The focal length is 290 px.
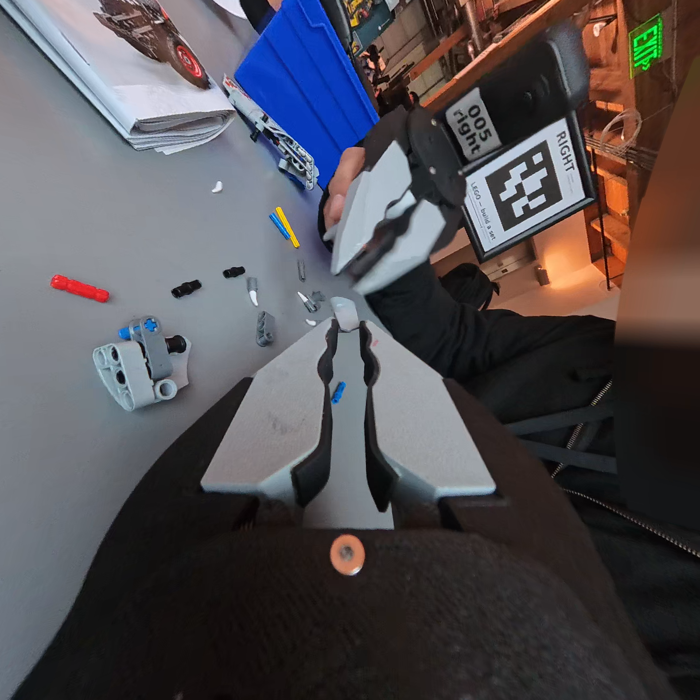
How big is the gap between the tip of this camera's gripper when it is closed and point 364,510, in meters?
0.13

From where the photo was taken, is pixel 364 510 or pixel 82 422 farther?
pixel 364 510

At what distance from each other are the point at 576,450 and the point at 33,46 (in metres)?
0.51

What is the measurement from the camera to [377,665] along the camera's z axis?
39mm

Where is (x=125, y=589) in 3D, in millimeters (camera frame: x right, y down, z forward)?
(-37, 40, 49)

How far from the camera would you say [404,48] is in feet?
15.91

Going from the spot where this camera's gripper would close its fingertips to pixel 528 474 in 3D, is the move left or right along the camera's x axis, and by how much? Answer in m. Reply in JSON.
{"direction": "right", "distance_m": 0.041}

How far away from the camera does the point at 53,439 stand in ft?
0.28

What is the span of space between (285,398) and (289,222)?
0.24 m

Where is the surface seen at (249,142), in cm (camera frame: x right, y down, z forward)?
(-9.6, -19.8, 28.0)

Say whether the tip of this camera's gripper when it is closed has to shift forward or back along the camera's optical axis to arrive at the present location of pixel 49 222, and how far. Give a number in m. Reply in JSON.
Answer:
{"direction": "back", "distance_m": 0.043}

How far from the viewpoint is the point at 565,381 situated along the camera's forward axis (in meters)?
0.38

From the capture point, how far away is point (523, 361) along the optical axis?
417mm

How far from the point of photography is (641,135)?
10.196 feet

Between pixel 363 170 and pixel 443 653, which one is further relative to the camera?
pixel 363 170

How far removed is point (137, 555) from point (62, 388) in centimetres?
7.1

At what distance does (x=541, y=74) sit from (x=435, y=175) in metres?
0.07

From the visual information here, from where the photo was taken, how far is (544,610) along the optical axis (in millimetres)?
44

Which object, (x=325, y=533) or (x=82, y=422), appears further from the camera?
(x=82, y=422)

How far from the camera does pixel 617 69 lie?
330.6 centimetres

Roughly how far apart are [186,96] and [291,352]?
183 mm

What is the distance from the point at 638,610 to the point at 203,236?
42.5 centimetres

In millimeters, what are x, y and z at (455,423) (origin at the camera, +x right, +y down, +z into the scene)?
(29, 20, 79)

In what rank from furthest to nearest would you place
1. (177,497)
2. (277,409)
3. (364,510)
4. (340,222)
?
(364,510)
(340,222)
(277,409)
(177,497)

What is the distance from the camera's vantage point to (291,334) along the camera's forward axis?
0.21 m

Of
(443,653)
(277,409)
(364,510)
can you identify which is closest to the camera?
(443,653)

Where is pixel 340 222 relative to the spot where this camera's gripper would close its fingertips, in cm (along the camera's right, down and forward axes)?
(-0.5, -5.6, 1.2)
